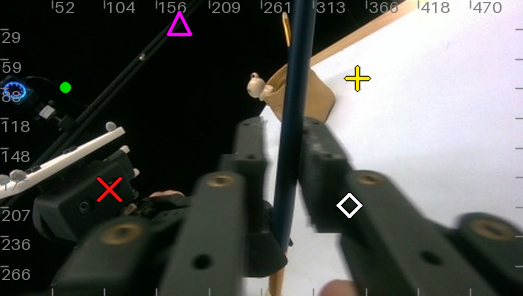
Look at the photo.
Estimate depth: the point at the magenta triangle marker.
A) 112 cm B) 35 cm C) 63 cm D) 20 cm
A
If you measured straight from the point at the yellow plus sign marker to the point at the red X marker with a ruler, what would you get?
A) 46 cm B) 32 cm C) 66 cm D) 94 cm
B
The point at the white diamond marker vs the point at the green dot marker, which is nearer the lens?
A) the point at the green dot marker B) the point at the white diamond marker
B
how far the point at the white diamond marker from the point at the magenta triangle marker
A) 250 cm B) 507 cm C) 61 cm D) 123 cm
D
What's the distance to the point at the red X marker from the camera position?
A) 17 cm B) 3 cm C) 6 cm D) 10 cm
A
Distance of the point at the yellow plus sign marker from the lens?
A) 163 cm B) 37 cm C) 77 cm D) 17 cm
B
